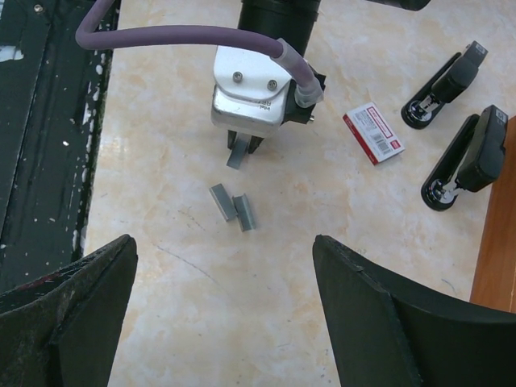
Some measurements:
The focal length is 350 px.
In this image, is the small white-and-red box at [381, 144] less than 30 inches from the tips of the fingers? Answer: Yep
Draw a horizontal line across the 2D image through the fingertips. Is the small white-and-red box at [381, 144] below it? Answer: Nope
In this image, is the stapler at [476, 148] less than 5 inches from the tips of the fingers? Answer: Nope
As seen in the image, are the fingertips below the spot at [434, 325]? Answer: Nope
